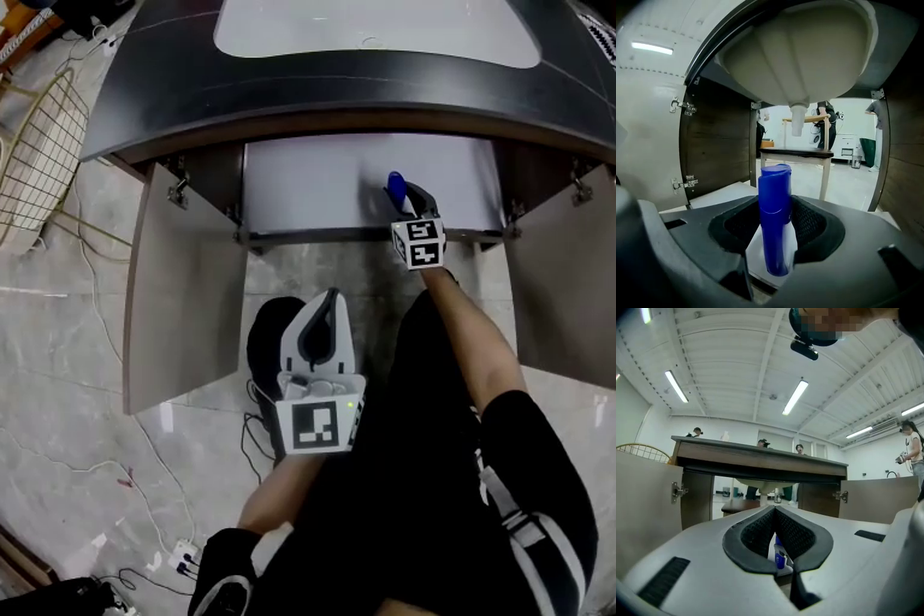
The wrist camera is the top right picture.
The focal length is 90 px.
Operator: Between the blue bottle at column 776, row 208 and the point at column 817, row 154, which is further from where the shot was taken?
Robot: point at column 817, row 154
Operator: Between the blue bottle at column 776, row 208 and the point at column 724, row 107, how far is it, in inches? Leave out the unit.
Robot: 18.6
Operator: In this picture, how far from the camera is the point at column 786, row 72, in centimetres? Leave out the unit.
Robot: 15.8
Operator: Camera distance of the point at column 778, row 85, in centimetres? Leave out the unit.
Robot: 20.0
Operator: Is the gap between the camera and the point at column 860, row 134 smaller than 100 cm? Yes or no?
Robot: No
